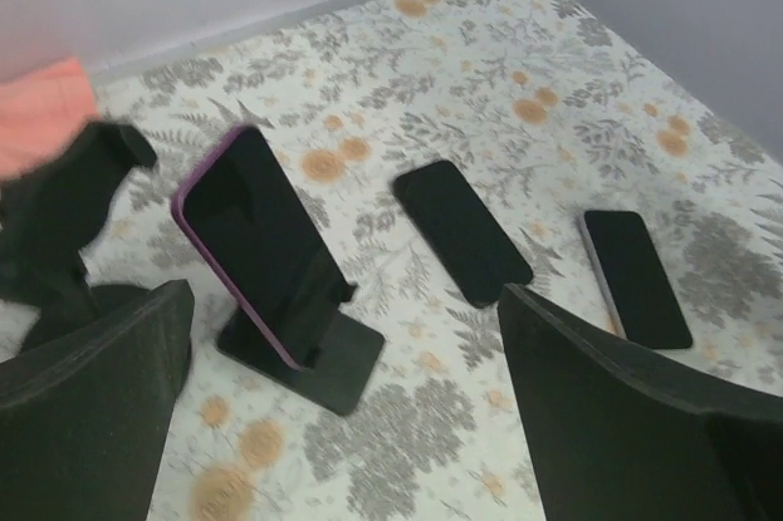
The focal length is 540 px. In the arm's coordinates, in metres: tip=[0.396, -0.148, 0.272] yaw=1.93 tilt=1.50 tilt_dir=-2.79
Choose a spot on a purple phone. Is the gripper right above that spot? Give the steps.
Purple phone: at (240, 214)
Going straight down, the gripper lands at: (272, 480)
Gap right in the image ≈ -0.038 m
Gap up in the image ≈ 0.099 m
Image right, in the arm's axes = (cos(yaw), sin(yaw)) = (cos(1.93), sin(1.93)) = (-0.352, 0.936)
Image up, in the arm's axes = (-sin(yaw), cos(yaw)) = (-0.936, -0.352)
Move = gap right × image right + gap up × image up = -0.038 × (-0.352, 0.936) + 0.099 × (-0.936, -0.352) = (-0.079, -0.070) m
New position = tip + move = (0.396, -0.148) + (-0.079, -0.070) = (0.317, -0.218) m
Length of the move = √((-0.079)² + (-0.070)²) = 0.106 m
Lined up (within 0.02 m)? 0.106 ≥ 0.02, so no
